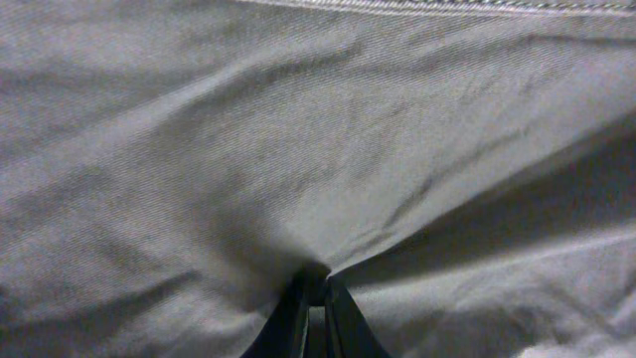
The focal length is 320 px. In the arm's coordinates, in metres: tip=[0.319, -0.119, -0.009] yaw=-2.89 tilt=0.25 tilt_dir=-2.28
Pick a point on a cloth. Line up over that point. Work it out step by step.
Cloth: pixel (245, 139)
Spot straight below the gripper: (315, 292)
Error right in the image ≈ -0.018 m
Error up in the image ≈ 0.046 m
Image right, in the arm's axes = (cos(yaw), sin(yaw)) = (cos(-2.89), sin(-2.89)) = (-0.969, -0.249)
Image up, in the arm's axes = (-sin(yaw), cos(yaw)) = (0.249, -0.969)
Move = error right * image right + error up * image up = -0.018 * (-0.969, -0.249) + 0.046 * (0.249, -0.969) = (0.029, -0.040) m
New position = tip + move = (0.319, -0.119) + (0.029, -0.040) = (0.348, -0.159) m
Length of the move = sqrt(0.029^2 + (-0.040)^2) = 0.049 m
Lined up before moving (within 0.02 m)? 0.049 >= 0.02, so no
